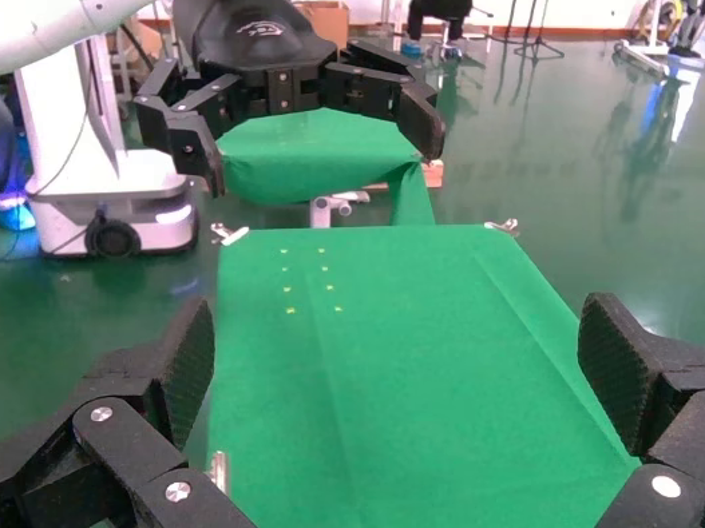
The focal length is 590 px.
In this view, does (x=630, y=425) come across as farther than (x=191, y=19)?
No

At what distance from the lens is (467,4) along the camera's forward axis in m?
3.991

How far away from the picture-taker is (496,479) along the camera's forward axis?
2.054 feet

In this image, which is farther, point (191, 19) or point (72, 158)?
point (72, 158)

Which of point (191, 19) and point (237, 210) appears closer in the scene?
point (191, 19)

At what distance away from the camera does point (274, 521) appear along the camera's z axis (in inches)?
23.08

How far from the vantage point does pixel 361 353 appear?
0.806m

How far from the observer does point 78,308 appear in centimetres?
168.1

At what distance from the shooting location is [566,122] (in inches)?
125.98

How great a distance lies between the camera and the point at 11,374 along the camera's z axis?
1448mm

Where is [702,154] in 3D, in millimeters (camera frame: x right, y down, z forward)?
(1708, -534, 2811)

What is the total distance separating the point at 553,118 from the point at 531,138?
1.195ft

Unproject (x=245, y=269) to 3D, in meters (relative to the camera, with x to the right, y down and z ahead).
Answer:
(-0.181, 0.010, 0.995)

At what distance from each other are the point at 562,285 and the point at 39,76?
5.595 ft

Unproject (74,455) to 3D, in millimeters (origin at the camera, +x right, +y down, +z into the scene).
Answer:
(-47, 32, 98)

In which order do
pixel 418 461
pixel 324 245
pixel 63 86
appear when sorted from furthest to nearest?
1. pixel 63 86
2. pixel 324 245
3. pixel 418 461

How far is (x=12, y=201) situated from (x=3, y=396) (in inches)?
35.00

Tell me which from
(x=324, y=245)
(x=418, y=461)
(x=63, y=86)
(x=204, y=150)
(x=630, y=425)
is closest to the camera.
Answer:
(x=630, y=425)

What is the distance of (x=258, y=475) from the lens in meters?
0.634

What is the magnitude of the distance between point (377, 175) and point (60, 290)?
3.332 ft

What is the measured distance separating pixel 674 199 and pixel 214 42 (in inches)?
99.83

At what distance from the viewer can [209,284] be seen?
5.877ft

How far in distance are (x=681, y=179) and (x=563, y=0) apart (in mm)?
2606
